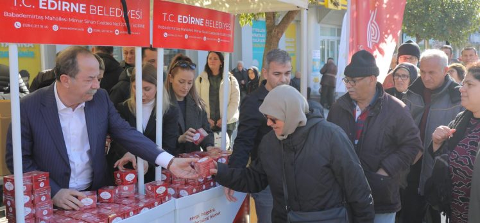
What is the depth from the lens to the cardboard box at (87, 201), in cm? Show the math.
Edges: (88, 191), (88, 208)
True size across the line of sight ≈ 10.2 cm
Size in the image = 208 - 191 = 17 px
Focal length ≈ 460 px
Depth = focal length × true size / size in the image = 460 × 10.2 / 17 = 276.0 cm
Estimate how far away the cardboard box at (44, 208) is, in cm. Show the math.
Edges: (34, 210), (53, 206)
True size across the line of sight ≈ 9.8 cm
Size in the image = √((53 - 34)² + (210 - 206)²) = 19 px
Depth = focal length × true size / size in the image = 460 × 9.8 / 19 = 237.3 cm
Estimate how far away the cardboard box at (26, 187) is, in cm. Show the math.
Edges: (3, 185), (32, 185)
True size across the line of sight ≈ 15.1 cm
Size in the image = 32 - 3 = 29 px
Depth = focal length × true size / size in the image = 460 × 15.1 / 29 = 239.5 cm
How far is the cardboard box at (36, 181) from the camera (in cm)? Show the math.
Edges: (24, 174), (49, 174)
True size across the line of sight ≈ 12.8 cm
Size in the image = 49 - 24 = 25 px
Depth = focal length × true size / size in the image = 460 × 12.8 / 25 = 235.5 cm
